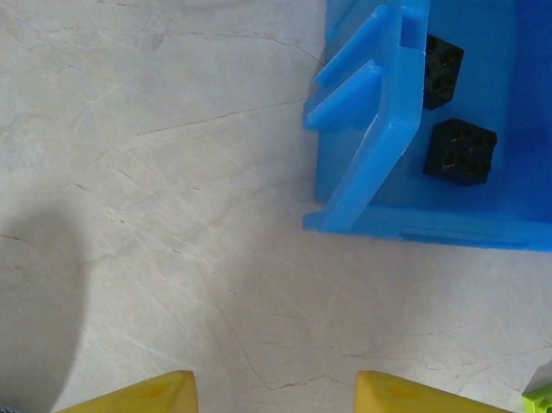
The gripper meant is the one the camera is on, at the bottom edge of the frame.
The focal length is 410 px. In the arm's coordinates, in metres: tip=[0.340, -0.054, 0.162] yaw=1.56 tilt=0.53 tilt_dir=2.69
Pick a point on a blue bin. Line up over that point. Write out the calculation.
Blue bin: pixel (535, 80)
Going straight down, the gripper lands at: (212, 307)
Offset right in the picture ≈ 0.192 m
Offset up in the picture ≈ 0.133 m
Picture right, in the arm's axes = (cos(yaw), sin(yaw)) = (cos(1.56), sin(1.56)) = (0.011, 1.000)
Picture up, in the arm's axes = (-sin(yaw), cos(yaw)) = (-1.000, 0.011)
Move = offset right × picture right + offset up × picture up = 0.192 × (0.011, 1.000) + 0.133 × (-1.000, 0.011) = (-0.131, 0.193) m
Target = tip + move = (0.340, -0.054) + (-0.131, 0.193) = (0.209, 0.139) m
Distance to move = √((-0.131)² + 0.193²) = 0.233 m
Already lined up (within 0.02 m)? 0.233 ≥ 0.02, so no
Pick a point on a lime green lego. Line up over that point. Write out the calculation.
Lime green lego: pixel (549, 404)
Going straight down, the gripper lands at: (212, 307)
Offset right in the picture ≈ 0.219 m
Offset up in the picture ≈ -0.072 m
Picture right, in the arm's axes = (cos(yaw), sin(yaw)) = (cos(1.56), sin(1.56)) = (0.011, 1.000)
Picture up, in the arm's axes = (-sin(yaw), cos(yaw)) = (-1.000, 0.011)
Move = offset right × picture right + offset up × picture up = 0.219 × (0.011, 1.000) + (-0.072) × (-1.000, 0.011) = (0.074, 0.218) m
Target = tip + move = (0.340, -0.054) + (0.074, 0.218) = (0.414, 0.164) m
Distance to move = √(0.074² + 0.218²) = 0.230 m
Already lined up (within 0.02 m)? 0.230 ≥ 0.02, so no
